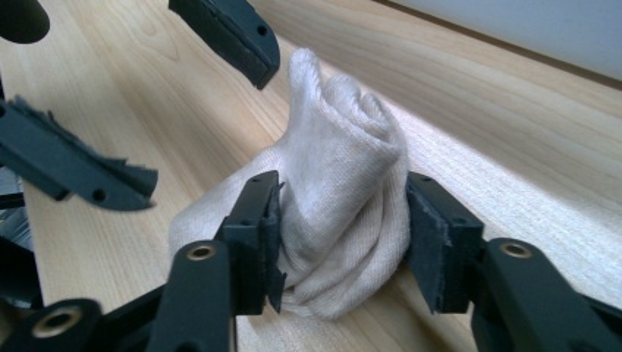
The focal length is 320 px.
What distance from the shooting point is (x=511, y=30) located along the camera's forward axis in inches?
4.64

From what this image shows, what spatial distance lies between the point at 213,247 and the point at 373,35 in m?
0.14

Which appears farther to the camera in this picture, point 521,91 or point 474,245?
point 521,91

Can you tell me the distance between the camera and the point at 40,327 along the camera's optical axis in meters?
0.05

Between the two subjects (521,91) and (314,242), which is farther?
(521,91)

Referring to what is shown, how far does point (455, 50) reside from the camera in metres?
0.14

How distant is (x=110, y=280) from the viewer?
14.0 cm

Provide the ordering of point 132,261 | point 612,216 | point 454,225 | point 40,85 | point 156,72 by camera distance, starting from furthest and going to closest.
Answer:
point 40,85 > point 156,72 > point 132,261 > point 612,216 > point 454,225

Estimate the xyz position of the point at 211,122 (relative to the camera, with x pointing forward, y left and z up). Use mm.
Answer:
(166, 51, 28)

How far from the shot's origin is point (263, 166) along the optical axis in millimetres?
100

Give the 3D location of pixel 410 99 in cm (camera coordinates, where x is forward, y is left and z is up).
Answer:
(13.2, -4.1, 3.2)

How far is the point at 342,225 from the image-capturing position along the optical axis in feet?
0.24

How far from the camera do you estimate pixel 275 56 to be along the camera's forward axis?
0.10m

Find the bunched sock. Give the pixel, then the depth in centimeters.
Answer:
(338,213), 7.0 centimeters

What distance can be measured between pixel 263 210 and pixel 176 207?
3.68 inches

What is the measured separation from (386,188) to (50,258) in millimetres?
172

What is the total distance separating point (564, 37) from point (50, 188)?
158 millimetres

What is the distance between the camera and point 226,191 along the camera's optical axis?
10.1cm
